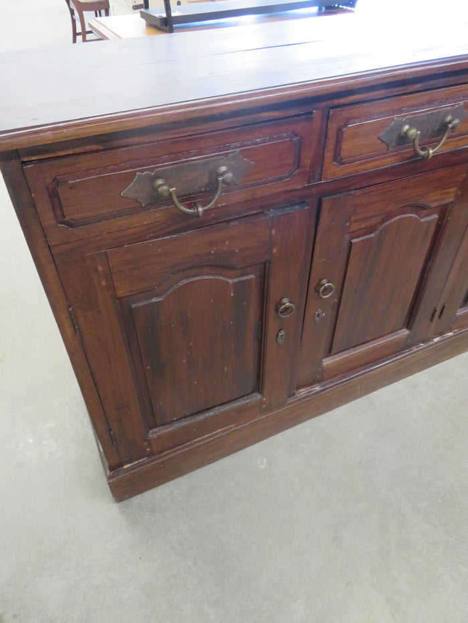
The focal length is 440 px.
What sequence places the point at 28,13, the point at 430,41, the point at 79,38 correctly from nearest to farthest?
1. the point at 430,41
2. the point at 79,38
3. the point at 28,13

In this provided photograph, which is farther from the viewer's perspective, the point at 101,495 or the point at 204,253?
the point at 101,495

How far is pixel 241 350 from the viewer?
3.12 feet

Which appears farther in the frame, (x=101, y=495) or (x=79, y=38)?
(x=79, y=38)

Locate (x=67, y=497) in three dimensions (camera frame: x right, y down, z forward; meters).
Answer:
(-0.40, 0.45, 1.07)

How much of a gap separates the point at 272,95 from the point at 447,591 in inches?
39.8

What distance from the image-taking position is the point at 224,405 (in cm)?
104

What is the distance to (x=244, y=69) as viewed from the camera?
0.71 metres

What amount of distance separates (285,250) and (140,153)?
335 mm

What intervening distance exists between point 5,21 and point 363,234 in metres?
6.48

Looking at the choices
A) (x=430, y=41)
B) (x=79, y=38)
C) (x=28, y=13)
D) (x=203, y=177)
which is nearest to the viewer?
(x=203, y=177)

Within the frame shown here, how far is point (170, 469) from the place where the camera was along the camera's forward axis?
107 cm

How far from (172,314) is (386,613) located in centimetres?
74

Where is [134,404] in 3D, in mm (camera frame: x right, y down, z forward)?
(-201, 187, 887)

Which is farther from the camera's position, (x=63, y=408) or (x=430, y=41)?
(x=63, y=408)

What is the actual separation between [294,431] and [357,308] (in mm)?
394

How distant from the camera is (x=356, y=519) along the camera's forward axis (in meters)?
1.03

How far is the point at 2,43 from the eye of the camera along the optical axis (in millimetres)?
4375

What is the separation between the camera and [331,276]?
930 mm

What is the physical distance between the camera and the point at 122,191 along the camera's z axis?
61 centimetres

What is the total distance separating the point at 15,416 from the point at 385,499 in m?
1.01

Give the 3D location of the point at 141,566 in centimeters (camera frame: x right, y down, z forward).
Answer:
(-20, 55, 95)

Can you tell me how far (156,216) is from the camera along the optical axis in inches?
26.0
